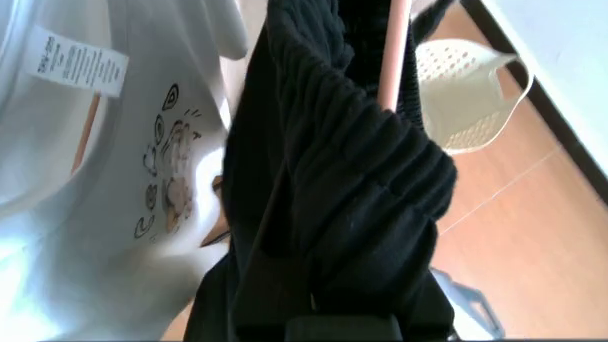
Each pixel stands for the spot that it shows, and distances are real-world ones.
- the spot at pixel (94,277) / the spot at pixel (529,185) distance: 1.650 metres
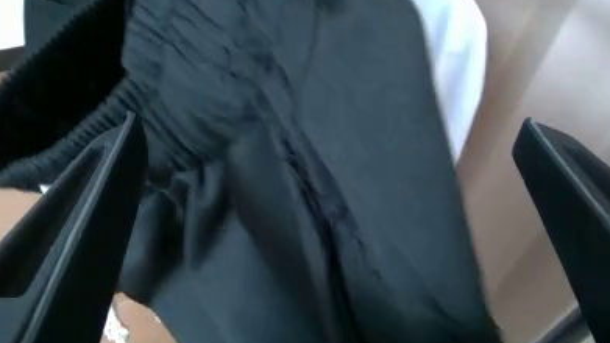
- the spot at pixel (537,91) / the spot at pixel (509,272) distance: 0.316 metres
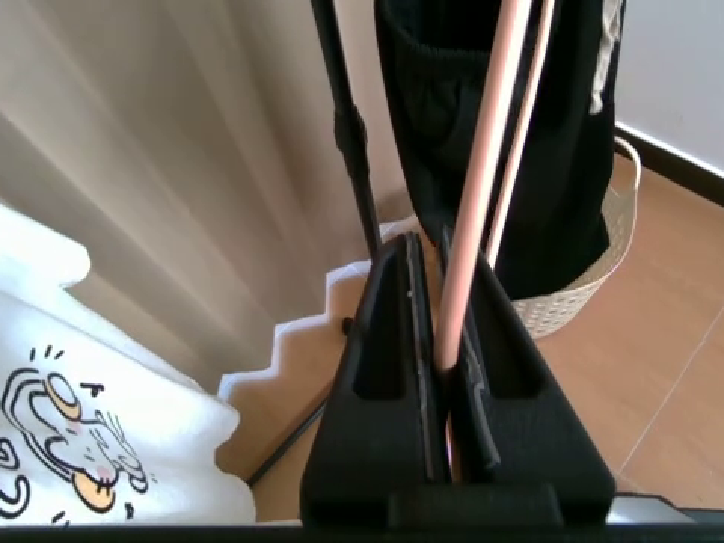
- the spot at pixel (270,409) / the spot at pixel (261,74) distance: 0.721 metres
